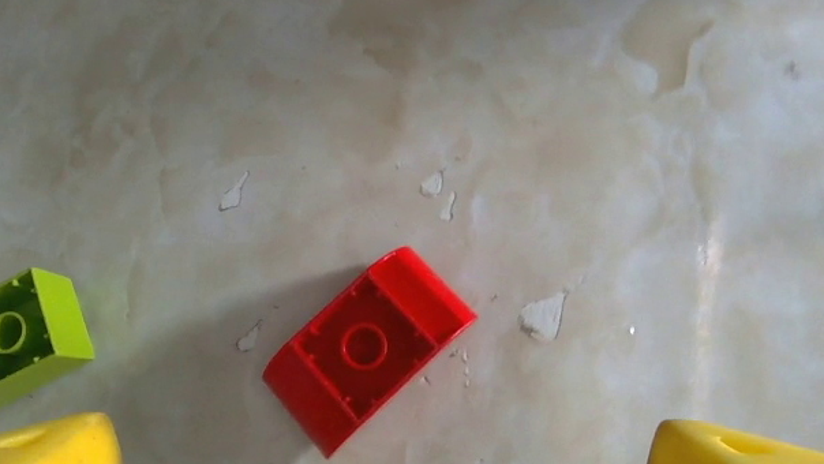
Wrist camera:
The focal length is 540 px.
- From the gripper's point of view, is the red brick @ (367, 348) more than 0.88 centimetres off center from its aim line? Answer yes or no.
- Yes
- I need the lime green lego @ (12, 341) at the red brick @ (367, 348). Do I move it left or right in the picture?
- Right
